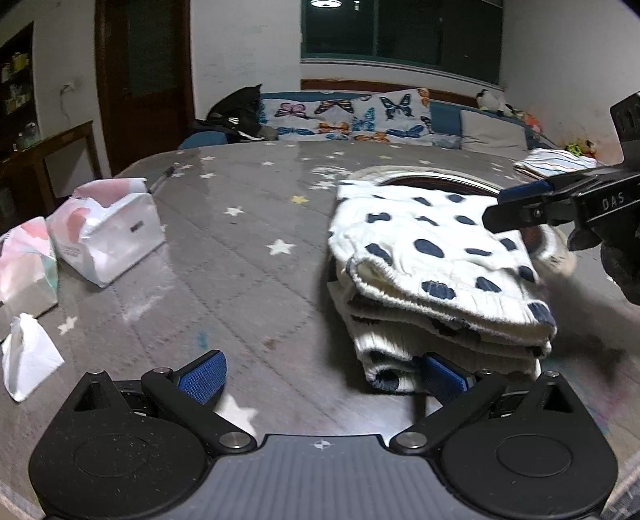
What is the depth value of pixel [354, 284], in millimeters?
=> I'd estimate 150 millimeters.
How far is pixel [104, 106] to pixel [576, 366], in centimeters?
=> Estimated: 292.2 centimeters.
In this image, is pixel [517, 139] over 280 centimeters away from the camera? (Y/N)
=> N
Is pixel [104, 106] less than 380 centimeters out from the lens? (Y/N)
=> Y
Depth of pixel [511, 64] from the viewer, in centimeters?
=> Roughly 215.2 centimeters.
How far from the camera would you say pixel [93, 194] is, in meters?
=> Maybe 0.247 meters.
